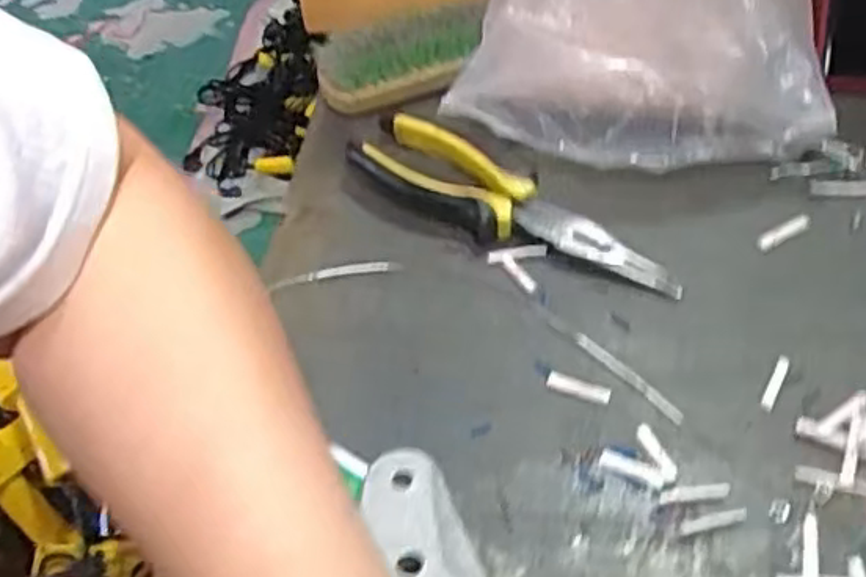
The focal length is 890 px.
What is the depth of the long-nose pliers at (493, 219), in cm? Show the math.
Edges: (390, 120), (674, 301)
Physical size across the view ~ 17.6 cm
Size in pixels = sqrt((674 - 390)**2 + (301 - 120)**2) = 337 px
Distance from the camera = focal length * physical size / size in pixels = 890 * 17.6 / 337 = 46.5 cm
